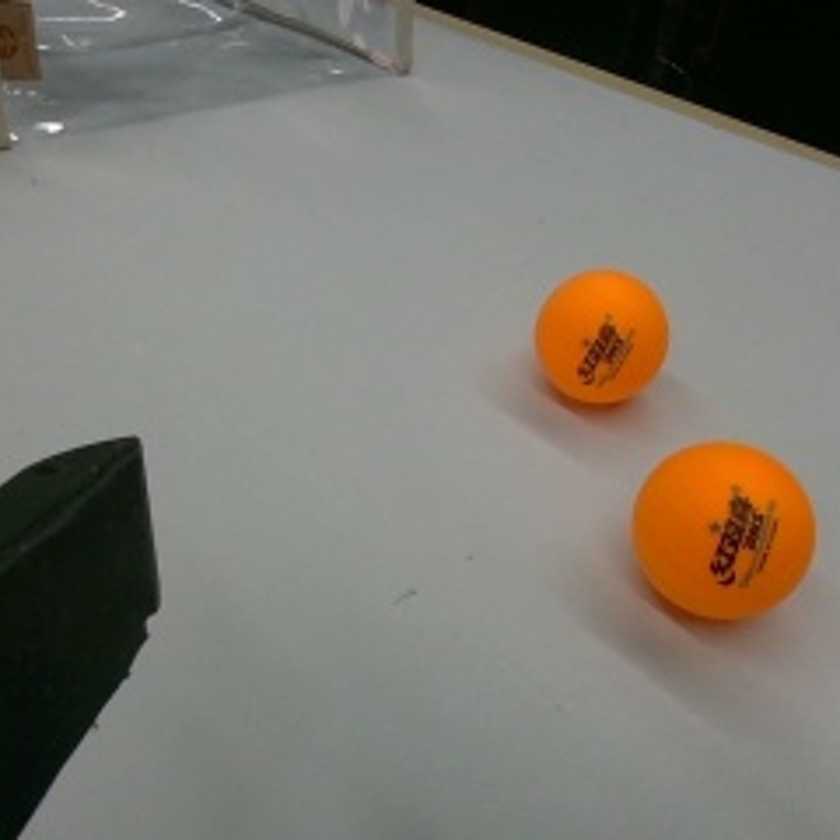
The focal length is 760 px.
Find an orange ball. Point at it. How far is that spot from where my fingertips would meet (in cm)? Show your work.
Where the fingertips would meet: at (517, 463), depth ≈ 11.2 cm
Orange ball: at (722, 516), depth ≈ 15.7 cm
Forward = object depth − fingertip depth = 15.7 − 11.2 = 4.5 cm
Right of the fingertips ≈ 4.6 cm
Down from the fingertips ≈ 1.4 cm
Total distance = √(forward² + right² + down²) = √(4.5² + 4.6² + 1.4²) = 6.6 cm
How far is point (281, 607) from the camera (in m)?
0.172
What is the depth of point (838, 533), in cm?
20.9
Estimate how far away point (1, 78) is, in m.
0.318
